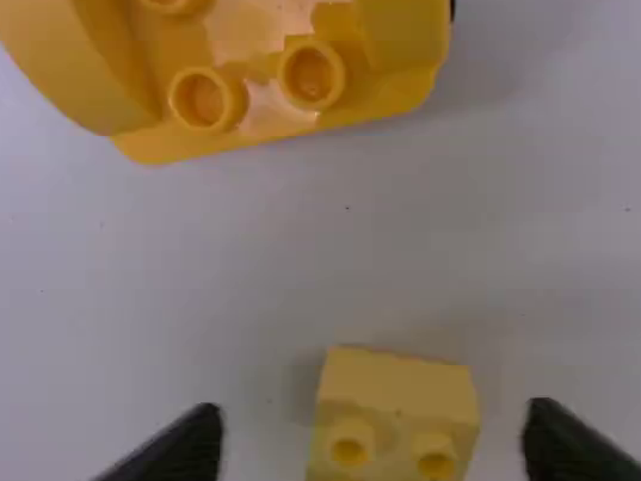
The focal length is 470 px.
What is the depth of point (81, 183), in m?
0.094
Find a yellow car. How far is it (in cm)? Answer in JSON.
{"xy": [271, 115], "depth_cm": 6.8}
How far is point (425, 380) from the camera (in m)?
0.098
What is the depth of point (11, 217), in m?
0.097
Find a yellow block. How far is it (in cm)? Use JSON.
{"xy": [394, 383], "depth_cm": 9.5}
